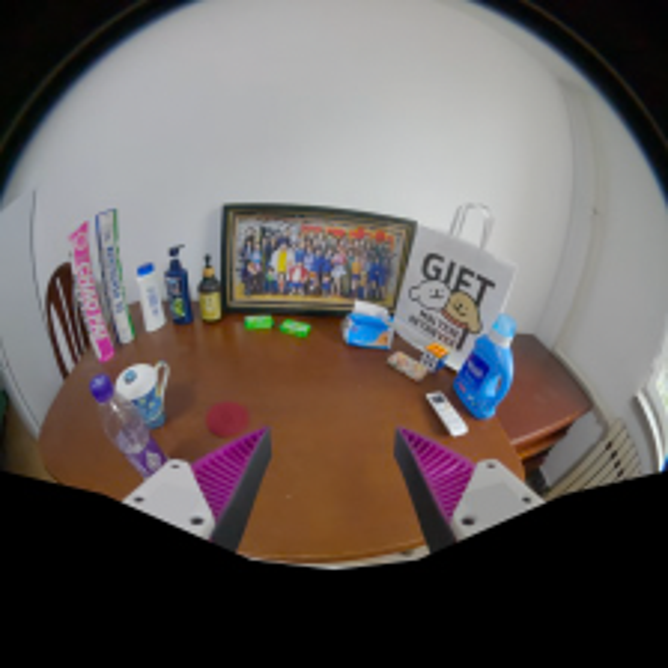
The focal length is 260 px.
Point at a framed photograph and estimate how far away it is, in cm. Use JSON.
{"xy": [317, 260], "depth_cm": 78.1}
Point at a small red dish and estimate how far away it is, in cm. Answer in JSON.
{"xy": [228, 413], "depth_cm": 47.9}
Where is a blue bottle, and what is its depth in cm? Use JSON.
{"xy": [490, 365], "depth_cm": 50.4}
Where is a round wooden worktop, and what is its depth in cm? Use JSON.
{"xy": [314, 433], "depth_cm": 47.4}
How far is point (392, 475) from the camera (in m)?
0.411
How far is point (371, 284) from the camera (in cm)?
84.5
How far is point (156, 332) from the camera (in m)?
0.652
